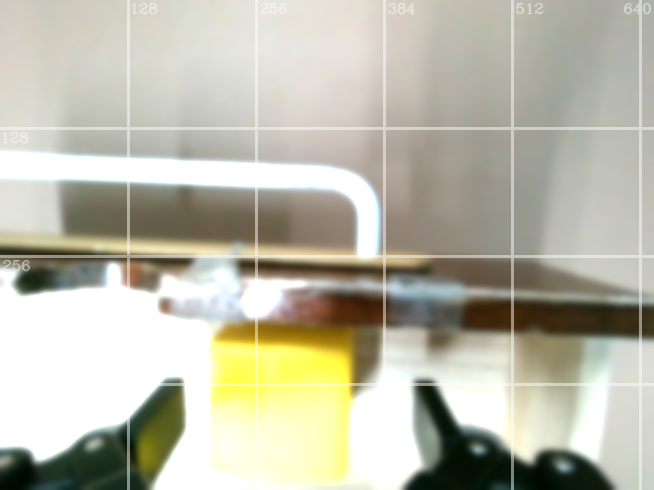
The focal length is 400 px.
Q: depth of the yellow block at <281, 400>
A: 0.137 m
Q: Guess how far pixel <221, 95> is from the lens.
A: 0.281 m
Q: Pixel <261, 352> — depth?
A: 0.135 m
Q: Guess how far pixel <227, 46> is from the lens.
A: 0.275 m
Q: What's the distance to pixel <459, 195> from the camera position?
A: 0.286 m
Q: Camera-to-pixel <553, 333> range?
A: 0.110 m
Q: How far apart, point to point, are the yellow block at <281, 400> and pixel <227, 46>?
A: 0.244 m
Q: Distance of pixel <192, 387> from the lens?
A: 0.192 m
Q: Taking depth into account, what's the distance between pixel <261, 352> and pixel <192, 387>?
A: 0.079 m
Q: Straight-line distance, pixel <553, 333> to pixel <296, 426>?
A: 0.088 m
